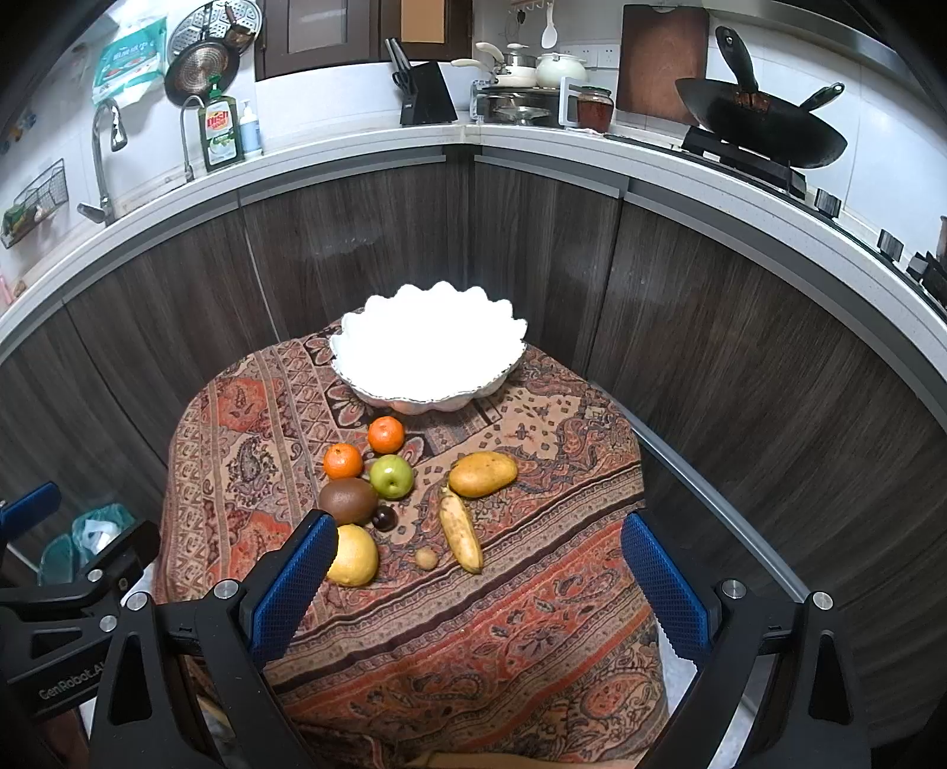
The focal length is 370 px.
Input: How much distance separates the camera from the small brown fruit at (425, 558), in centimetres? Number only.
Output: 33.0
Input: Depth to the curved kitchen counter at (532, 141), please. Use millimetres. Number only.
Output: 441
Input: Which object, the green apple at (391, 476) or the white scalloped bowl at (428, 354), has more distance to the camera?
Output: white scalloped bowl
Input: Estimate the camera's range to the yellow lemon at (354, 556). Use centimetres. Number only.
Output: 30.3
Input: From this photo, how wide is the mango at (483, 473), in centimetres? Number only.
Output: 5.0
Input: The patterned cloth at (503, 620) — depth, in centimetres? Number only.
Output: 30.2
